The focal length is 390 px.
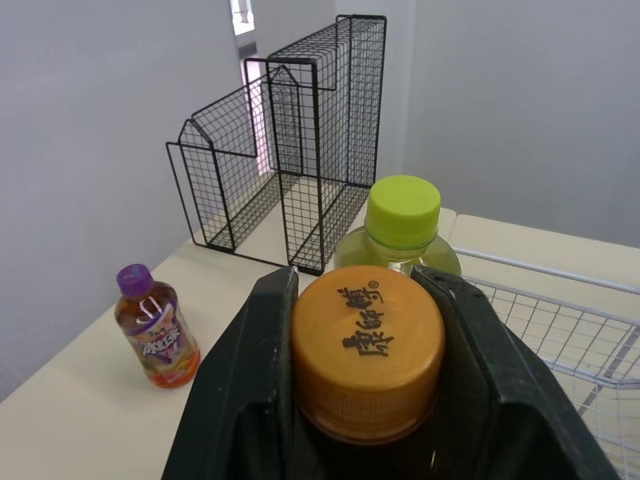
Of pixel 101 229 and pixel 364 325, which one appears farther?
pixel 101 229

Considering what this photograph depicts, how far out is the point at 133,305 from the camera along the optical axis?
378mm

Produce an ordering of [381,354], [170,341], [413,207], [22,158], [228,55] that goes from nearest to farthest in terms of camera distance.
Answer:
[381,354]
[413,207]
[170,341]
[22,158]
[228,55]

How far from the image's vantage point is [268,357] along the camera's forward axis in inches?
2.41

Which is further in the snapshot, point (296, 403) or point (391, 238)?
point (391, 238)

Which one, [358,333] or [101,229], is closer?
[358,333]

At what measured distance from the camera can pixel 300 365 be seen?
71 mm

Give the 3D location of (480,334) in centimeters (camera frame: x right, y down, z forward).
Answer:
(2.7, 1.5, 6.6)

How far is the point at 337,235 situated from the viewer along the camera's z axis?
2.153 ft

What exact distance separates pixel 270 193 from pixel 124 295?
0.434 metres

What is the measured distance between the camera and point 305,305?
3.14 inches

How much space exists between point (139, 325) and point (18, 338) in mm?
384

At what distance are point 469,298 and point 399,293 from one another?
0.013 metres

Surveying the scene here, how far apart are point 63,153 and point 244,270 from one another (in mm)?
327

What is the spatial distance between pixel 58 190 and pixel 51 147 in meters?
0.066

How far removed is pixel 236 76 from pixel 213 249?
0.453 metres

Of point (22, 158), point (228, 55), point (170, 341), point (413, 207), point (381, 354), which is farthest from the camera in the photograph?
point (228, 55)

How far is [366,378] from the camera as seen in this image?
0.065 m

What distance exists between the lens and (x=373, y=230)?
6.09 inches

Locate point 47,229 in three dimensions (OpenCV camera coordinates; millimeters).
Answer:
(-421, -21, 605)

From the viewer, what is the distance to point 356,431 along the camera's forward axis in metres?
0.070

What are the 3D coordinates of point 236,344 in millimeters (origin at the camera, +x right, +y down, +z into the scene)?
(-14, 17, 66)

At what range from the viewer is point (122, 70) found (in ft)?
2.092
